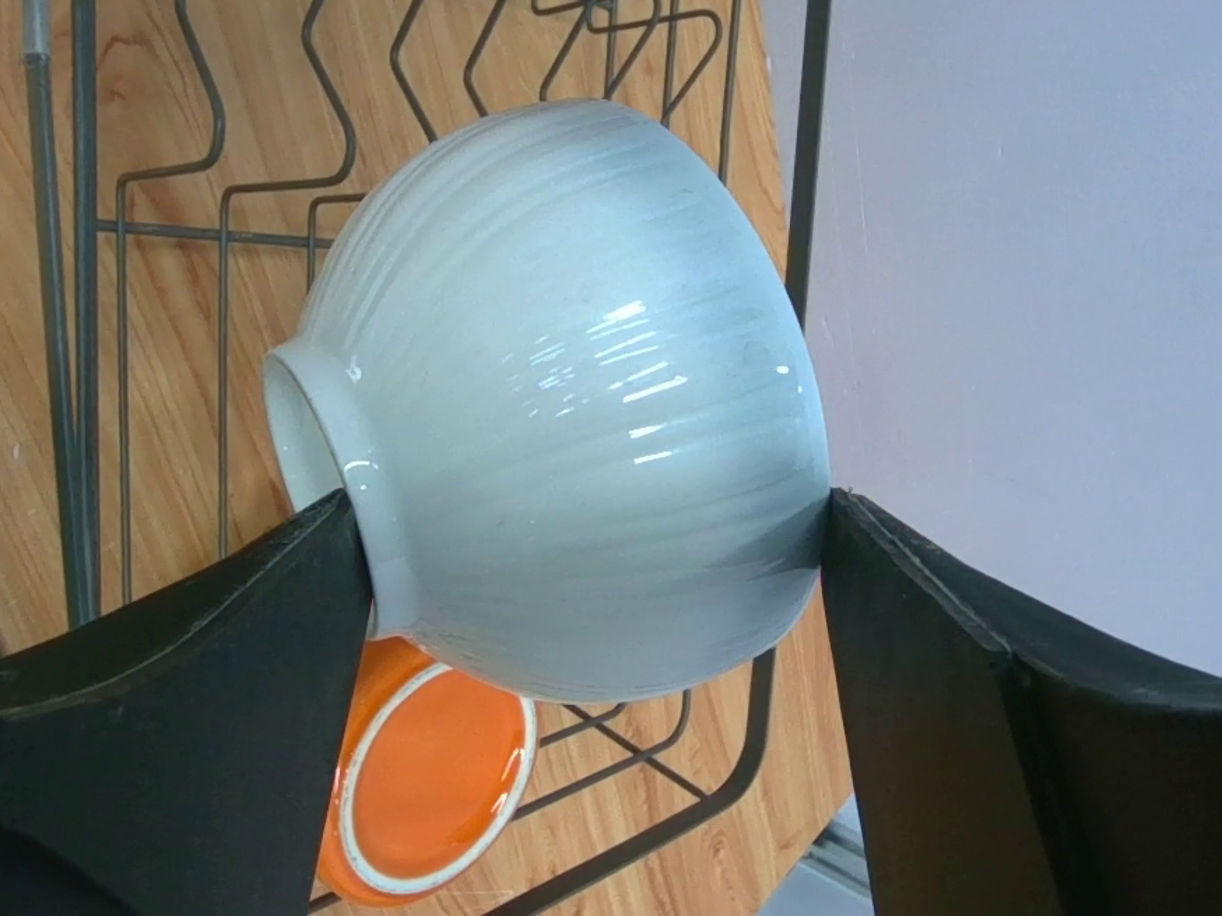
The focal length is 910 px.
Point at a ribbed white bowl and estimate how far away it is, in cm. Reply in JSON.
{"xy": [568, 393], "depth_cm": 12.6}
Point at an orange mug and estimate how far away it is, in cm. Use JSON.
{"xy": [417, 790], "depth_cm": 25.2}
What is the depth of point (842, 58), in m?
0.47
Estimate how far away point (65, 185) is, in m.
0.27
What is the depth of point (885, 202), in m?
0.48
